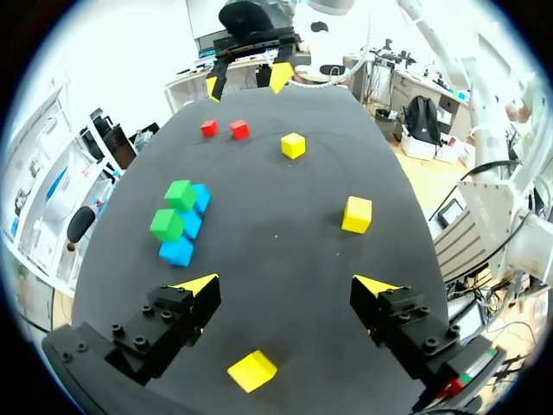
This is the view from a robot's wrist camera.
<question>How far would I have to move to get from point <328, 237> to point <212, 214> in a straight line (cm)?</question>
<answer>16.6 centimeters</answer>
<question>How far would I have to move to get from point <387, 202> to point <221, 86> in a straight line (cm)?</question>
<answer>29.7 centimeters</answer>
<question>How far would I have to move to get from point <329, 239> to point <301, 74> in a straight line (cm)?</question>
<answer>226.9 centimeters</answer>
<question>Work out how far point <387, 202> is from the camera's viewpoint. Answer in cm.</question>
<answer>24.0 centimeters</answer>
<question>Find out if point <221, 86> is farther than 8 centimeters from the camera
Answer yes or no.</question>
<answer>Yes</answer>
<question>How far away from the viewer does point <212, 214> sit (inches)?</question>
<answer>9.9 inches</answer>
